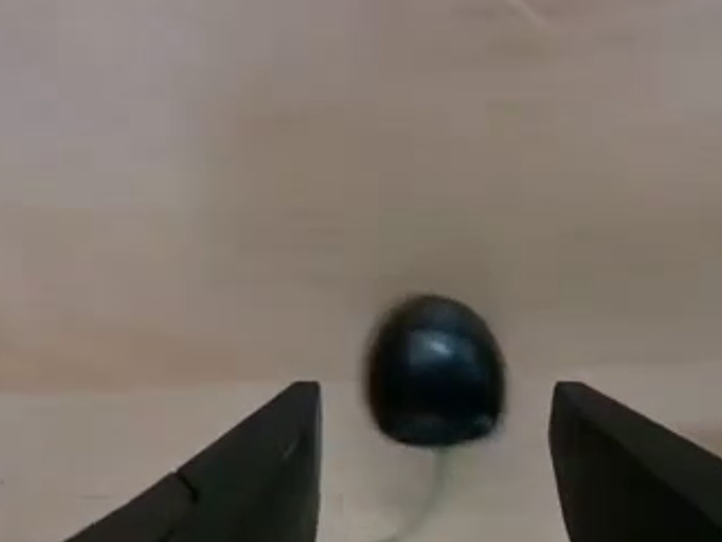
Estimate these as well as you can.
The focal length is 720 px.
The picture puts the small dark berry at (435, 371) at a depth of five inches.
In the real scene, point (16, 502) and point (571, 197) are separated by six inches, point to point.
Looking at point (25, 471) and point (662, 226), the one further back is point (25, 471).
